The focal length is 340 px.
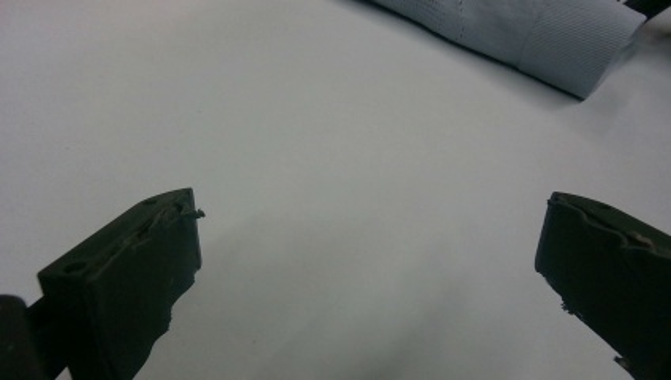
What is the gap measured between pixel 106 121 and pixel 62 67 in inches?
2.75

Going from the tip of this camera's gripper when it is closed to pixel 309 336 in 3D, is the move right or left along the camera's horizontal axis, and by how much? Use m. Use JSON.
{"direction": "left", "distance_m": 0.020}

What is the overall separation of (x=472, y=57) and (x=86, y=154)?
0.28 m

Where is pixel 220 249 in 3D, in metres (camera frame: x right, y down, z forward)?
(-0.051, 0.027, 0.153)

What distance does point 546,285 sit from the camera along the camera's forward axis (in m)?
0.15

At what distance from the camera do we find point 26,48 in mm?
236

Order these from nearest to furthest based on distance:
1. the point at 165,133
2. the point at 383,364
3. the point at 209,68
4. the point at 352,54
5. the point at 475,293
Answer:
the point at 383,364 < the point at 475,293 < the point at 165,133 < the point at 209,68 < the point at 352,54

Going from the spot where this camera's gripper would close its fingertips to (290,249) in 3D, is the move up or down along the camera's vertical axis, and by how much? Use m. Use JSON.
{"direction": "down", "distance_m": 0.021}

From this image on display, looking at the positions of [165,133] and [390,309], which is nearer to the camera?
[390,309]

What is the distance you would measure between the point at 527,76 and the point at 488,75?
0.106 feet

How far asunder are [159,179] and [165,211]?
0.11 m

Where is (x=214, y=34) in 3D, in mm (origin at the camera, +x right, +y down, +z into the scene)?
(-94, -122, 268)

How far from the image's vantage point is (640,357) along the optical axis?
0.06 metres

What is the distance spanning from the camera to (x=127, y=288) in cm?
6.3

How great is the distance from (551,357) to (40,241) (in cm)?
21.8

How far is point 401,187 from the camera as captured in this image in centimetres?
18.4

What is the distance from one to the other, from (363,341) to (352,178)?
0.08 m

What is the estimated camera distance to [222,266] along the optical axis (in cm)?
14.8

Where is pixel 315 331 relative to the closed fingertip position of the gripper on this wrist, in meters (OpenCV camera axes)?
(-0.018, 0.049, 0.021)

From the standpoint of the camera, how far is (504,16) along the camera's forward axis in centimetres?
25.3

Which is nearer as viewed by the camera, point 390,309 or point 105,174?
point 390,309

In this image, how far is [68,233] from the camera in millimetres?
151

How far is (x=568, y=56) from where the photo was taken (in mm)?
239

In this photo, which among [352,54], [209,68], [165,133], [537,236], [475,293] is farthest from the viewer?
[352,54]

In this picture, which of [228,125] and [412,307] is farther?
[228,125]

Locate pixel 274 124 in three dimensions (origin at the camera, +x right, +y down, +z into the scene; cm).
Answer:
(-3.6, -3.9, 20.7)

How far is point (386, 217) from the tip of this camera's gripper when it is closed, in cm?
6.1
